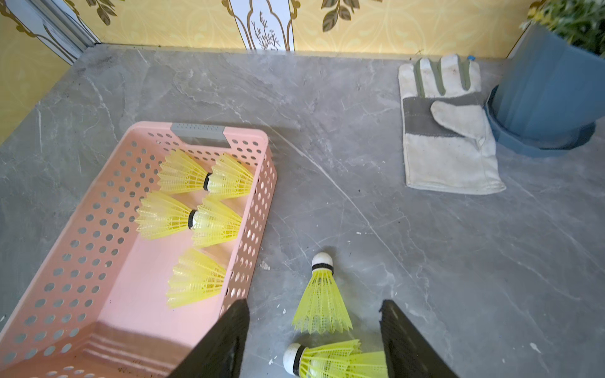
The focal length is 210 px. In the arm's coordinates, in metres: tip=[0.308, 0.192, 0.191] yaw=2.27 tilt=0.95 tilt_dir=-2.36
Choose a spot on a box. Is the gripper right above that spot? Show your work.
Box: pixel (82, 244)
Going straight down, the gripper lands at: (326, 310)
Error right in the image ~ -0.295 m
Error up in the image ~ 0.064 m
Image right, in the arm's axes = (cos(yaw), sin(yaw)) = (cos(2.27), sin(2.27)) = (-0.644, 0.765)
Image up, in the arm's axes = (-sin(yaw), cos(yaw)) = (-0.765, -0.644)
Move = error right * image right + error up * image up = -0.295 * (-0.644, 0.765) + 0.064 * (-0.765, -0.644) = (0.141, -0.267) m
Target = tip + move = (0.308, 0.192) + (0.141, -0.267) = (0.449, -0.075) m
Distance to move = sqrt(0.141**2 + (-0.267)**2) = 0.302 m
Lined up (within 0.02 m)? 0.302 >= 0.02, so no
